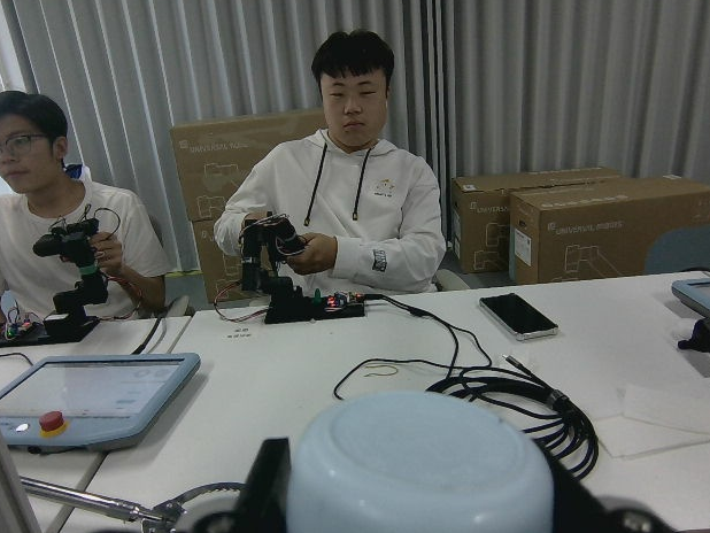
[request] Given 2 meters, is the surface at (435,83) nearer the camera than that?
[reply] no
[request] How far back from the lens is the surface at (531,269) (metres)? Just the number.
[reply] 2.64
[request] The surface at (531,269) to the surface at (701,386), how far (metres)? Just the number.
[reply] 1.95
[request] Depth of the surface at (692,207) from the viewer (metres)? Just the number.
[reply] 2.52
